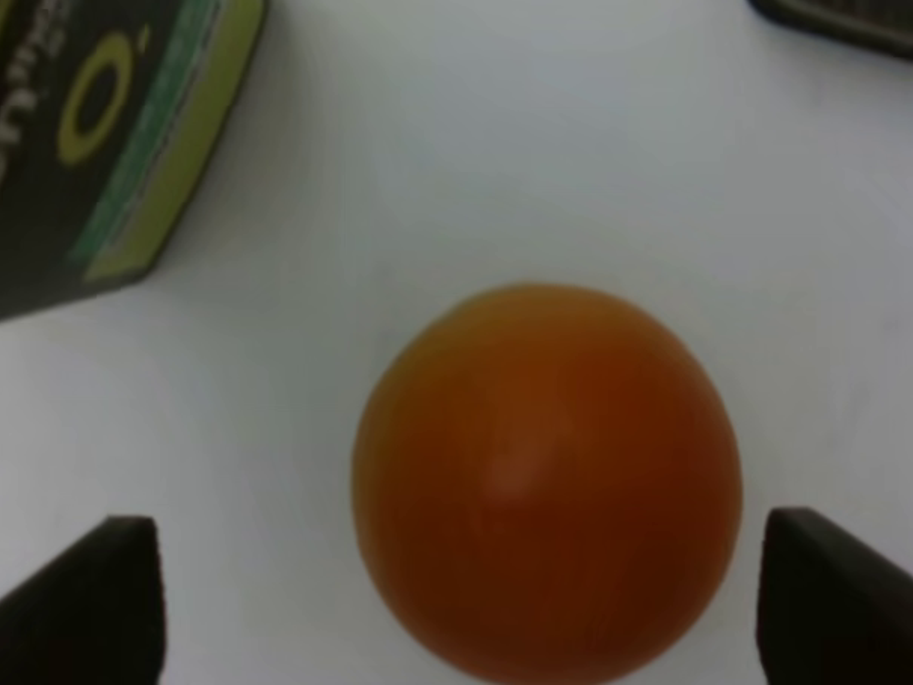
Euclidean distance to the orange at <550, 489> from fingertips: 0.025 m
